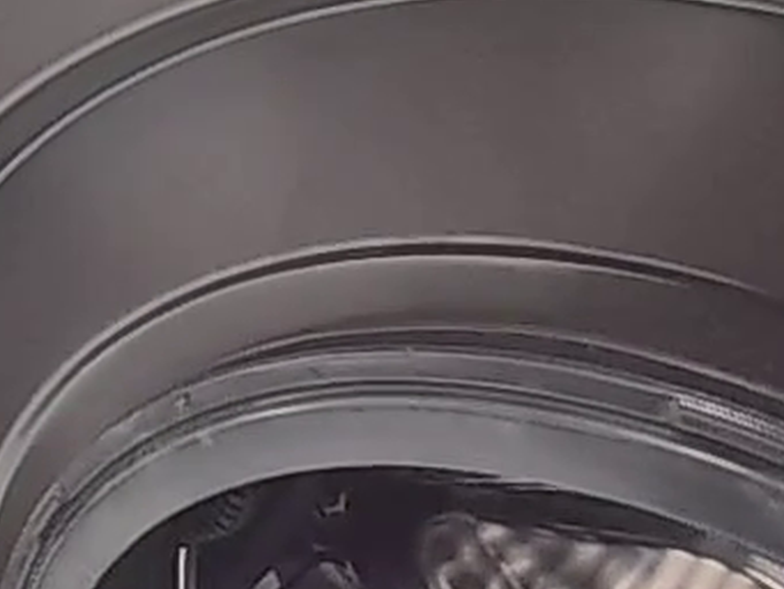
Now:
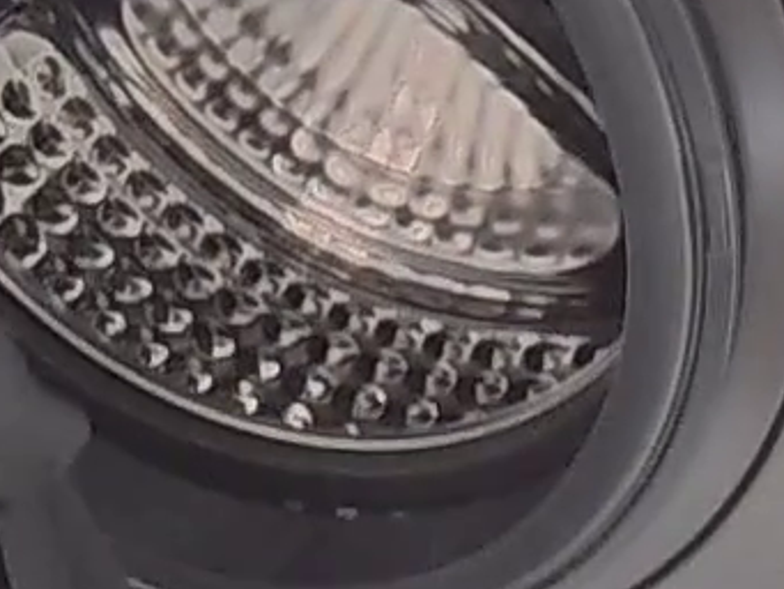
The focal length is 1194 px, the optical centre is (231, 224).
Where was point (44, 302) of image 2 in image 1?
out of view
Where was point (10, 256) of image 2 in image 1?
out of view
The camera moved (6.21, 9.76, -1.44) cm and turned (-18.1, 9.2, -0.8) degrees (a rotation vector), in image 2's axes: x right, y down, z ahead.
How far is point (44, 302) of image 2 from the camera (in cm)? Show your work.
Same point in image 1: out of view, so can't triangulate
Depth by eye ≈ 47.7 cm
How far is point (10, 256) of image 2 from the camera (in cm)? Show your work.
Same point in image 1: out of view, so can't triangulate
Depth by eye ≈ 48.1 cm
